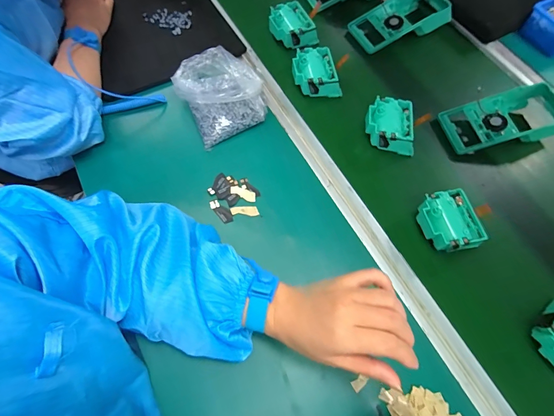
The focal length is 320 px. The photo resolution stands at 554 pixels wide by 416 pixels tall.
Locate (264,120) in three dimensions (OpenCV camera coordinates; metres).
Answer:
(-0.020, -0.135, 0.498)

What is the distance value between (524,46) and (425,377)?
67.0 centimetres

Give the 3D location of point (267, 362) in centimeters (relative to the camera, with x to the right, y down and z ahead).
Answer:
(-1.1, 17.5, 36.6)

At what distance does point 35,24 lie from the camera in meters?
0.422

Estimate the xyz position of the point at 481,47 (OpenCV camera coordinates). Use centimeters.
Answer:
(40.0, -31.4, 64.5)

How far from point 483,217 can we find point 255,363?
38.0 centimetres

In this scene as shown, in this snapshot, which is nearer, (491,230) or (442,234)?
(442,234)

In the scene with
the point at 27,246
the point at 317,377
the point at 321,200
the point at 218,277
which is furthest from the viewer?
the point at 321,200

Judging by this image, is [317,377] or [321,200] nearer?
[317,377]

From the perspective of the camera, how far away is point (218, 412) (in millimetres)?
354

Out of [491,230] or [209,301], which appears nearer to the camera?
[209,301]

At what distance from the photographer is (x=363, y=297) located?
29.7 cm

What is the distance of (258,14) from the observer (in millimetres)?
649

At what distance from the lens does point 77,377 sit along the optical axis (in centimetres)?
25.7

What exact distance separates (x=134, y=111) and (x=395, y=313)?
463 millimetres

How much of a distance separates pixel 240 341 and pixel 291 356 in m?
0.070

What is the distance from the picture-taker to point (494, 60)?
25.18 inches

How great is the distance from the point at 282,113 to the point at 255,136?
0.195ft

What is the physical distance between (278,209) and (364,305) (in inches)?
9.04

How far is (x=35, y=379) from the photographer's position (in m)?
0.226

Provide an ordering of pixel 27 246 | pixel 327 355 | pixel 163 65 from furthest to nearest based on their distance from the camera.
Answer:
pixel 163 65 > pixel 327 355 > pixel 27 246

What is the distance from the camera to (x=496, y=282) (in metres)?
0.442

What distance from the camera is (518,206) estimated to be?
1.686ft
